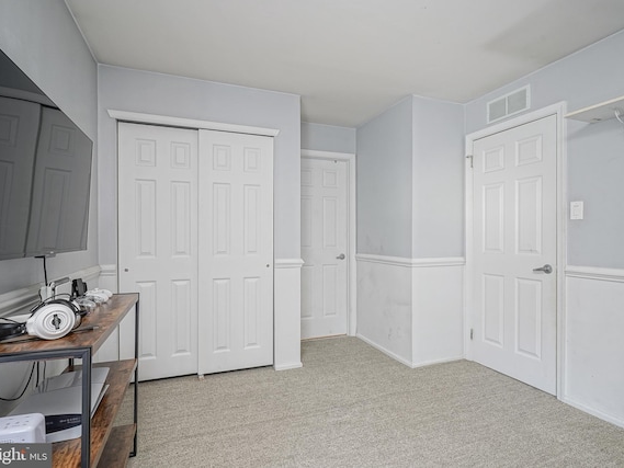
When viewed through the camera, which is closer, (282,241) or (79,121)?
(79,121)

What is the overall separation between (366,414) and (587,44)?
2.82 m

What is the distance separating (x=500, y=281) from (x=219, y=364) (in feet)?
8.09

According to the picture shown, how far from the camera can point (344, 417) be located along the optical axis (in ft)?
7.28

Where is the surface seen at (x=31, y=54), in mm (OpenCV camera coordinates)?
(-1218, -783, 1573)

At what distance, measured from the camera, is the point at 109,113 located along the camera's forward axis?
266 centimetres

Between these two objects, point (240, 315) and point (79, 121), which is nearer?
point (79, 121)

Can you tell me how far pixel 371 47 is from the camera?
2.34 meters

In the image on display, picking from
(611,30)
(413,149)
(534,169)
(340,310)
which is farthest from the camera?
(340,310)

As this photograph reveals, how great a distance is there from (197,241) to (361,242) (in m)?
1.86

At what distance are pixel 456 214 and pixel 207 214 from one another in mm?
2248

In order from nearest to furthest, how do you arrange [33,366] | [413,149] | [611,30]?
[33,366] → [611,30] → [413,149]

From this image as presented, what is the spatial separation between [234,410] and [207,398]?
0.29m

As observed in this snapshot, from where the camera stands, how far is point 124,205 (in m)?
2.72

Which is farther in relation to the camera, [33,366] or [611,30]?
[611,30]

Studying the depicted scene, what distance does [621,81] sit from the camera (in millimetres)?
2067

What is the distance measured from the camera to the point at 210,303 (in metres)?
2.91

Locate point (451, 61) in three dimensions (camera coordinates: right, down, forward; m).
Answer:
(1.02, -1.25, 2.50)

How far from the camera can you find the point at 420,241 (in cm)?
311

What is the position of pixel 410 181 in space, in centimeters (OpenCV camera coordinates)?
(89, -47, 311)

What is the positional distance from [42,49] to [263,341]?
2.41 meters

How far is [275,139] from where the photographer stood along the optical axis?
10.1 ft

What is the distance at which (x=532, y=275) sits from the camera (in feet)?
8.62
